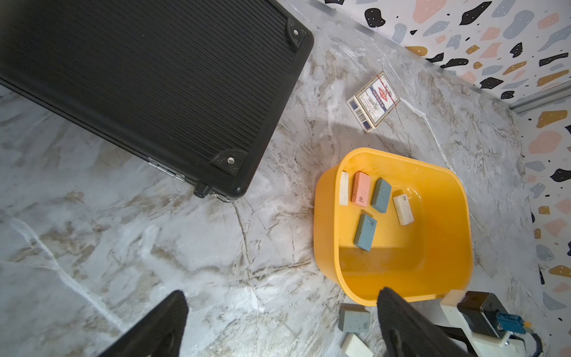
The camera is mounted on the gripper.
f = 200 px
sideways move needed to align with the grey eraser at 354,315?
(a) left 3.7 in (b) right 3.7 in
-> (b)
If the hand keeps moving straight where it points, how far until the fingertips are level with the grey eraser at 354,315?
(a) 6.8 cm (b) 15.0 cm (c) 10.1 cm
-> (c)
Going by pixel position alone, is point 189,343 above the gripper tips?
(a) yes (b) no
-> (b)
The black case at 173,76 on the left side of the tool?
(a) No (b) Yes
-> (b)
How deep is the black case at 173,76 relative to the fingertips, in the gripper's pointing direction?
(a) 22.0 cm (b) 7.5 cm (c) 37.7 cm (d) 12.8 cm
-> (d)
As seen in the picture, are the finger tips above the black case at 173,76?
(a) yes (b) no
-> (b)
